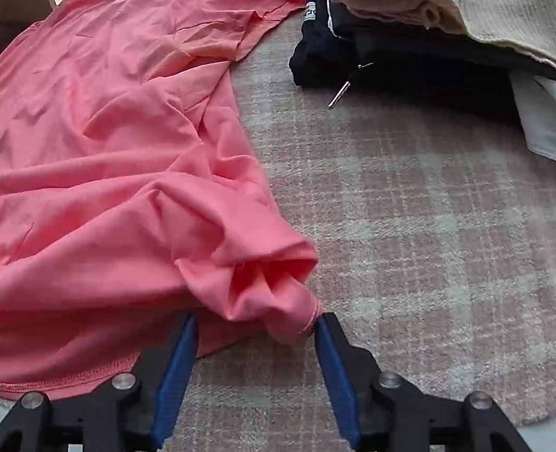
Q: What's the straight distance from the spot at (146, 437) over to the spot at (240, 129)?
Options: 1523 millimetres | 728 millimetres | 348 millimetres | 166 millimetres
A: 166 millimetres
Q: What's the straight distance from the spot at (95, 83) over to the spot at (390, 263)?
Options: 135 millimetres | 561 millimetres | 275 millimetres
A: 275 millimetres
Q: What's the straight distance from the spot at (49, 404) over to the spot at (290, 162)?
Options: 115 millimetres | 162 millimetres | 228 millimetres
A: 162 millimetres
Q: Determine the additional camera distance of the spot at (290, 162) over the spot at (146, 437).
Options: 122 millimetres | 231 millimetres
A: 122 millimetres
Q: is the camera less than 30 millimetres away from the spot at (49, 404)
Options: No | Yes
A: No
